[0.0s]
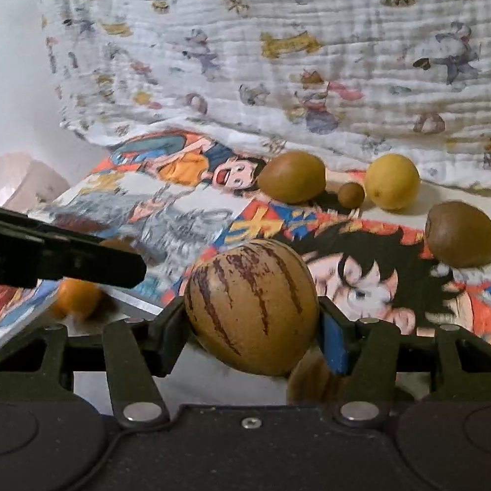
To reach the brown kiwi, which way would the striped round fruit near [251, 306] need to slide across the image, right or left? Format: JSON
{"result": "right"}
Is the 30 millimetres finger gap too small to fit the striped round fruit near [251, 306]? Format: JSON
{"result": true}
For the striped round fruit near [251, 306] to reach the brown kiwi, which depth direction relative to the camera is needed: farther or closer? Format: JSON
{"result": "farther"}
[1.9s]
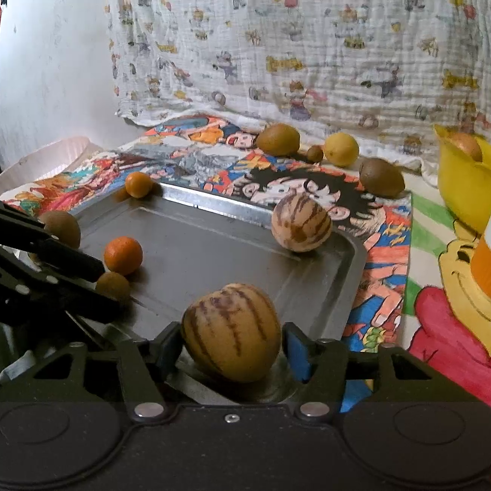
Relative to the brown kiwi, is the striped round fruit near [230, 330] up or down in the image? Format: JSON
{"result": "down"}
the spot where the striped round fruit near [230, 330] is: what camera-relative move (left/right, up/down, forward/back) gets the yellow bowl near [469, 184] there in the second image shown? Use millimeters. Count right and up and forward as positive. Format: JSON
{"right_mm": -278, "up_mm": -118, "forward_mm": -118}
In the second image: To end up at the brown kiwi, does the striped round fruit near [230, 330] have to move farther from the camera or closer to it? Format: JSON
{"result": "farther"}
